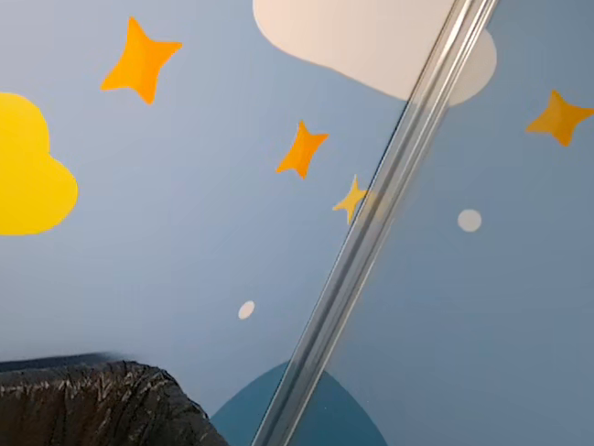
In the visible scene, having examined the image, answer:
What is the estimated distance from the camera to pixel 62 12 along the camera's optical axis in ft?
1.32

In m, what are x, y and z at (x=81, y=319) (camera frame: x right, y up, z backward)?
(-0.202, -0.086, -0.546)

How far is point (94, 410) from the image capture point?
20.29 inches

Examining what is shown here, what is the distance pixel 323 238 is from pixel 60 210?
0.41m

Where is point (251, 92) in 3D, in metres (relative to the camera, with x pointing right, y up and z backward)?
(-0.047, 0.114, -0.590)

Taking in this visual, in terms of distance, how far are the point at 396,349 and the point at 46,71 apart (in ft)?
1.95

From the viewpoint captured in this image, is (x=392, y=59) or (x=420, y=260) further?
(x=420, y=260)

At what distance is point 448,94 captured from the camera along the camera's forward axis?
83.7 centimetres

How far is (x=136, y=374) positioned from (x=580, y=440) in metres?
0.48

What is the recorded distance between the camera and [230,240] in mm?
667

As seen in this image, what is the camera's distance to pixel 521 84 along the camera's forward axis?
79.8 cm

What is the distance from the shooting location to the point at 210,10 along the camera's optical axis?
506 mm

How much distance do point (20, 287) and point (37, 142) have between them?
122mm

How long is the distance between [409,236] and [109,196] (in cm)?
46.0

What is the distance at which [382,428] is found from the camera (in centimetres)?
86.1

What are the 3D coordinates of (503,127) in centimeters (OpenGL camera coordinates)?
(22.6, 10.2, -80.6)

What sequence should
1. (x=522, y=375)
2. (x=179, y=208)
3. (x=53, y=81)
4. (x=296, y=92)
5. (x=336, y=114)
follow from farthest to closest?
1. (x=522, y=375)
2. (x=336, y=114)
3. (x=296, y=92)
4. (x=179, y=208)
5. (x=53, y=81)

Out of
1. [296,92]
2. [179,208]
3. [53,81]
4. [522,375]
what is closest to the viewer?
[53,81]

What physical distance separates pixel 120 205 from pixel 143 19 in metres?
0.15

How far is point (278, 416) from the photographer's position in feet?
3.01

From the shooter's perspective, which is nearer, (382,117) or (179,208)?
(179,208)

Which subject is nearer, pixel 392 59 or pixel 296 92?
pixel 296 92

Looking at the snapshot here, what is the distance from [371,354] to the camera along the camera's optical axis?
87.5cm
